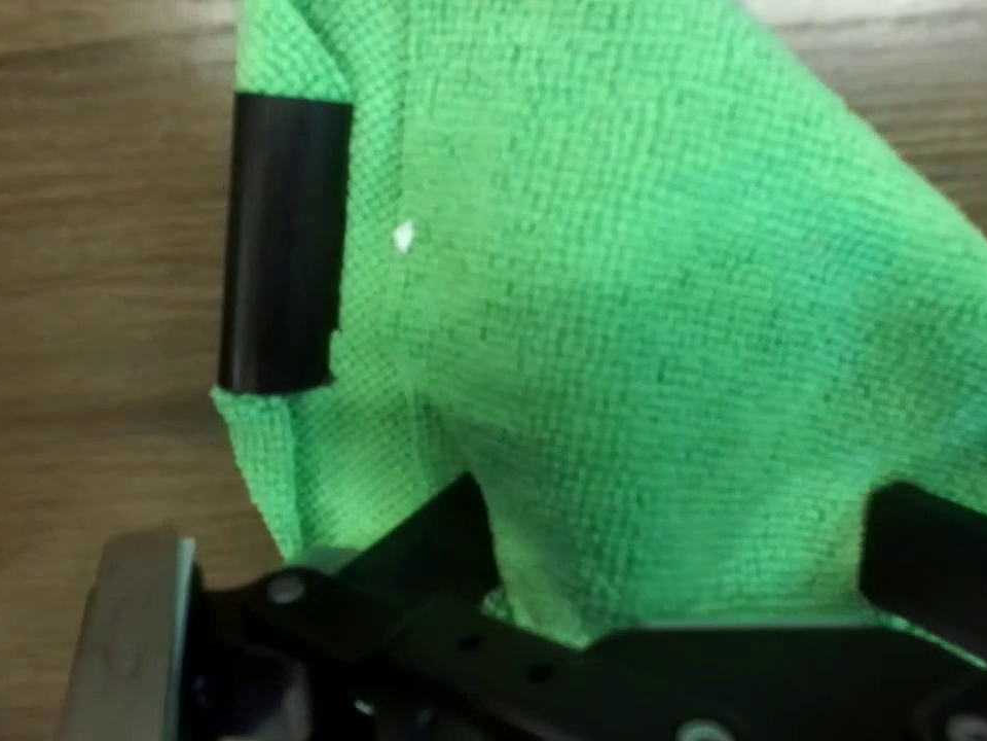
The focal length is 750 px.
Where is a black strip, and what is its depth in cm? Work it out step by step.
Location: (284, 247)
Opposite edges: (274, 395), (294, 98)
Apparent span = √((294 − 274)² + (395 − 98)²) = 298 px
Physical span ≈ 4.9 cm
Depth = focal length × physical span ÷ apparent span = 750 × 4.9 ÷ 298 = 12.3 cm
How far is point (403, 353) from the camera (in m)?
0.133
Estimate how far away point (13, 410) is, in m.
0.143
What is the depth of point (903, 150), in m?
0.125
